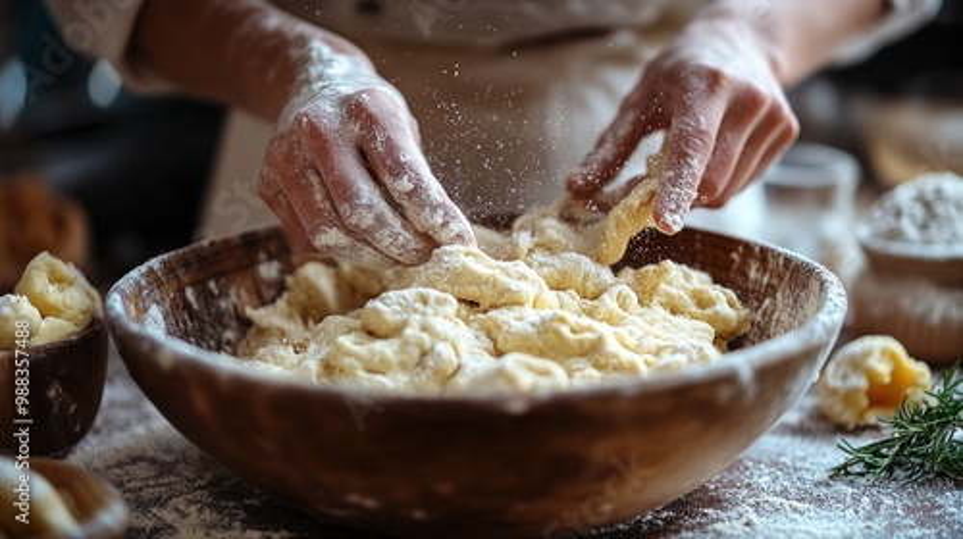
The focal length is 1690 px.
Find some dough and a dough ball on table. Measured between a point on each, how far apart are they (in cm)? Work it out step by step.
Dough: pixel (494, 320), depth ≈ 84.7 cm
Dough ball on table: pixel (871, 382), depth ≈ 97.9 cm
Offset in the image plane ≈ 22.4 cm
Depth offset = 97.9 - 84.7 = 13.2 cm
Total distance = √(offset in the image plane² + depth offset²) = √(22.4² + 13.2²) = 26.0 cm
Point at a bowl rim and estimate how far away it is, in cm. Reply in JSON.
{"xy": [492, 401], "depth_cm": 72.4}
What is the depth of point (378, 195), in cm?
89.4
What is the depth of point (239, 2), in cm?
110.2
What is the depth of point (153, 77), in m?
1.217
